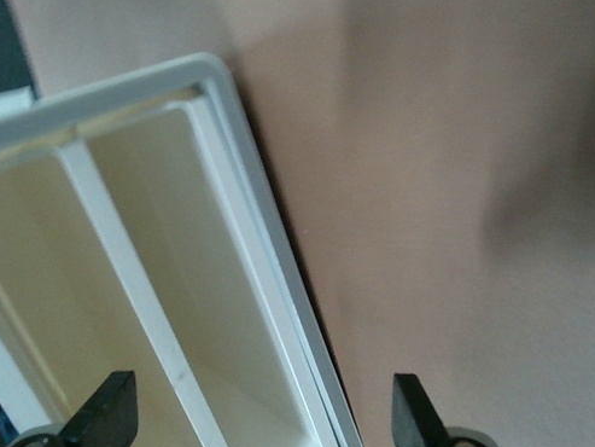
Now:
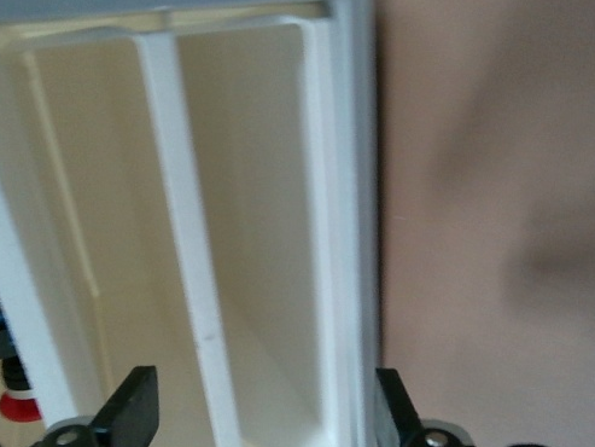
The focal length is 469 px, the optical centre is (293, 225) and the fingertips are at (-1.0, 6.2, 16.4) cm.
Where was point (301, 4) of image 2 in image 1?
[178, 91]
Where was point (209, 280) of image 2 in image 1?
[168, 328]
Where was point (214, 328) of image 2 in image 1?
[184, 367]
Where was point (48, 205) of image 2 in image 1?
[13, 308]
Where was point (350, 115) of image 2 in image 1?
[241, 163]
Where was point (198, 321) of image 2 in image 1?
[167, 365]
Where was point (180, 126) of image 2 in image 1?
[108, 208]
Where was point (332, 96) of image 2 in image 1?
[223, 153]
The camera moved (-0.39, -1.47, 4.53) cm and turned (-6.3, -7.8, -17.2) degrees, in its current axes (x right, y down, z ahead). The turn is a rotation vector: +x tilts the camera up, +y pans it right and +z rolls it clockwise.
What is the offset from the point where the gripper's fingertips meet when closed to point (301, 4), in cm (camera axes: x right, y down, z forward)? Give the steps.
Match in image 1: (178, 91)
Lens distortion: small
Corrected for the turn = (178, 91) rotated by (6.3, 7.8, 17.2) degrees = (293, 17)
Shift in y = 17 − 4 = 13 px
Pixels from centre = 17 − 225 = -208 px
Depth = (focal length × move down − pixels from centre × move ahead) ÷ shift = (469 × (-1.47) − (-208) × 4.53) ÷ 13 = (-689.43 − (-942.24)) ÷ 13 = 252.81 ÷ 13 = 19.4 cm
Right of the camera = (x − centre x) × depth ÷ focal length = (301 − 293) × 19.4 ÷ 469 = 0.3 cm
Down from the camera = (y − centre y) × depth ÷ focal length = (4 − 225) × 19.4 ÷ 469 = -9.1 cm
From the fingertips = (right, down, depth) − fingertips = (0.3, -9.1, 19.4) − (-1.0, 6.2, 16.4) = (1.3, -15.3, 3.0) cm
Between the fingers? no
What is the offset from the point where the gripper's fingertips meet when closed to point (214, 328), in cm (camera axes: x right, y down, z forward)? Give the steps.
Match in image 1: (184, 367)
Lens distortion: small
Corrected for the turn = (184, 367) rotated by (6.3, 7.8, 17.2) degrees = (223, 283)
Shift in y = 283 − 328 = -45 px
Pixels from centre = 283 − 225 = 58 px
Depth = (focal length × move down − pixels from centre × move ahead) ÷ shift = (469 × (-1.47) − 58 × 4.53) ÷ (-45) = (-689.43 − 262.74) ÷ (-45) = -952.17 ÷ (-45) = 21.2 cm
Right of the camera = (x − centre x) × depth ÷ focal length = (214 − 293) × 21.2 ÷ 469 = -3.6 cm
Down from the camera = (y − centre y) × depth ÷ focal length = (328 − 225) × 21.2 ÷ 469 = 4.7 cm
From the fingertips = (right, down, depth) − fingertips = (-3.6, 4.7, 21.2) − (-1.0, 6.2, 16.4) = (-2.6, -1.5, 4.8) cm
Between the fingers? no
